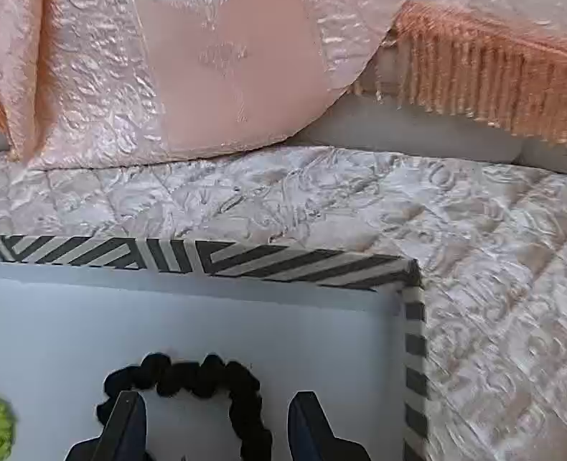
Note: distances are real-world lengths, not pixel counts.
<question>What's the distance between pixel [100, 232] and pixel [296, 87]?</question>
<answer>approximately 13.1 centimeters</answer>
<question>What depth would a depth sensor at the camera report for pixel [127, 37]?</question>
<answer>approximately 22.1 centimeters</answer>
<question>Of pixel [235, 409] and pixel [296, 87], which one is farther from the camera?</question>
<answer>pixel [296, 87]</answer>
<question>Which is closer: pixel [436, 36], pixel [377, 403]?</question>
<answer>pixel [377, 403]</answer>
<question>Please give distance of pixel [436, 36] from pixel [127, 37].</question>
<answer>approximately 16.0 centimeters</answer>
